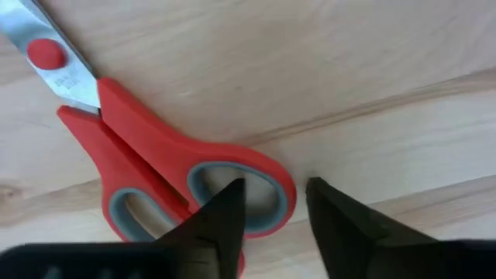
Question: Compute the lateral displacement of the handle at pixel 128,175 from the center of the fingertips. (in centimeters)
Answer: 5.6 cm to the left, roughly.

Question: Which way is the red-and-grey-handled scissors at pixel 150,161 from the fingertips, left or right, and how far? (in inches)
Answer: Close to 1.8 in to the left.

